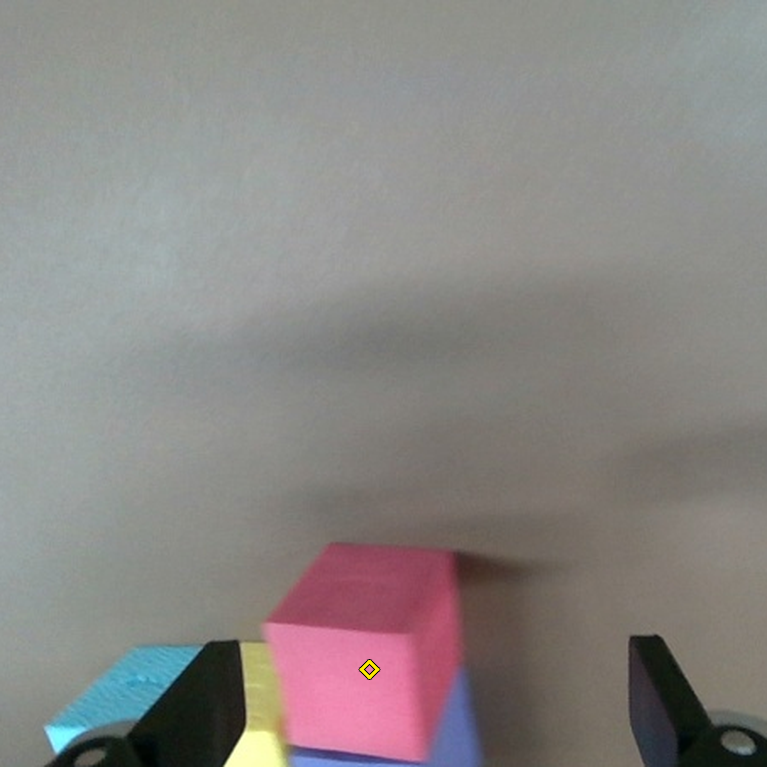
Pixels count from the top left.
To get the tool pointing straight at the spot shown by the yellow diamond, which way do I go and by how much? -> Left: 1.2 inches, down: 1.7 inches.
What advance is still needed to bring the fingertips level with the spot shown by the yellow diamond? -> 2.7 inches.
